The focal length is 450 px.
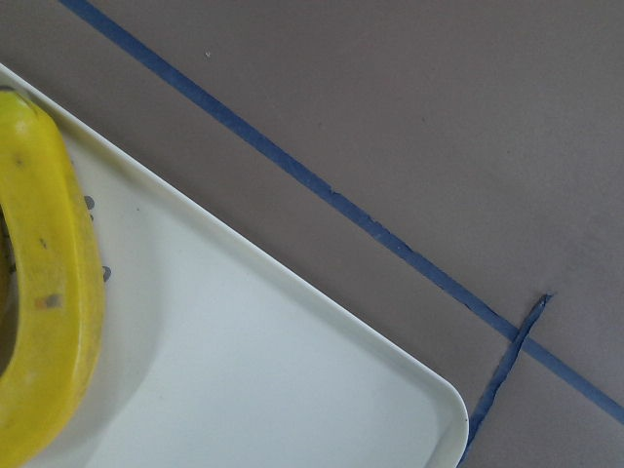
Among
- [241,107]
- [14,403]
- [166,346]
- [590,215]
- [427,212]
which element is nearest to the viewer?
[14,403]

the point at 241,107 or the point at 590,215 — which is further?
the point at 590,215

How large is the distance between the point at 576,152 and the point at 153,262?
0.303 meters

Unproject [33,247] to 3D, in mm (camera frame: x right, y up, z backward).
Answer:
(-129, -5, -209)

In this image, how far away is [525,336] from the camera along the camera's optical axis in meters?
0.311

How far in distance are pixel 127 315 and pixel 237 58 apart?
0.162 m

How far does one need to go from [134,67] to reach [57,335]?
0.151 metres

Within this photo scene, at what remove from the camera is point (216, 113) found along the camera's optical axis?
0.268 m

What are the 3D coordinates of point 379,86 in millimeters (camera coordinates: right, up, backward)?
(44, 98, -295)

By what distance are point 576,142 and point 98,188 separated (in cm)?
32.5

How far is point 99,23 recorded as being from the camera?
25.5 centimetres

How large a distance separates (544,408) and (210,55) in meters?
0.319

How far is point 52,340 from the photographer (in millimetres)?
209

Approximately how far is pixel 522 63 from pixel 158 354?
12.24 inches

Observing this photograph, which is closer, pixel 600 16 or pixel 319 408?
pixel 319 408

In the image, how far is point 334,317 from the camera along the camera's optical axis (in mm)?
274

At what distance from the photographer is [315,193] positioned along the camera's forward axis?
0.918ft

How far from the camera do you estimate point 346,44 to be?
29.1 centimetres

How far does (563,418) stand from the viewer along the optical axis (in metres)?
0.315

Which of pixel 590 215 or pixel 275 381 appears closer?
pixel 275 381

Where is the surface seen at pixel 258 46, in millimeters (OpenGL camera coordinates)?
(-33, 116, -277)

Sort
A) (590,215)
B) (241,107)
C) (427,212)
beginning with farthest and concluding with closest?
1. (590,215)
2. (427,212)
3. (241,107)

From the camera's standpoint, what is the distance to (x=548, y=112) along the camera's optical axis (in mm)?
328
